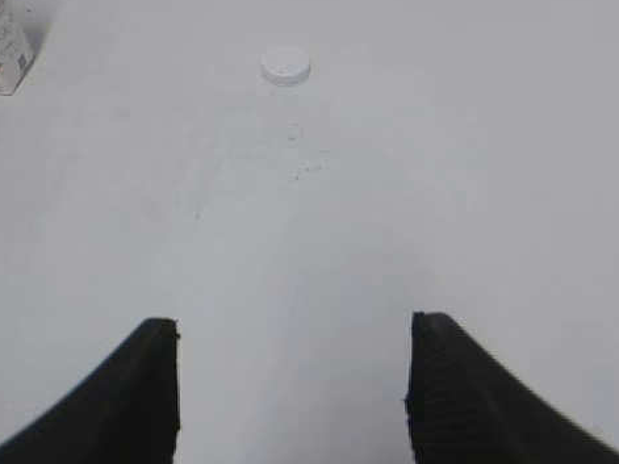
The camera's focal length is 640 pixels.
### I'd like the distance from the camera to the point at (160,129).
Approx. 48.4 centimeters

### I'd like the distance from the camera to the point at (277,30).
Approx. 55.9 centimeters

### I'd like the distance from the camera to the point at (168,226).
Approx. 43.2 centimeters

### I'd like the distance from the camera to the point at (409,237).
Approx. 43.3 centimeters

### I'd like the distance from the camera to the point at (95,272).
Approx. 40.8 centimeters

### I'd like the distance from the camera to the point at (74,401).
Approx. 8.7 centimeters

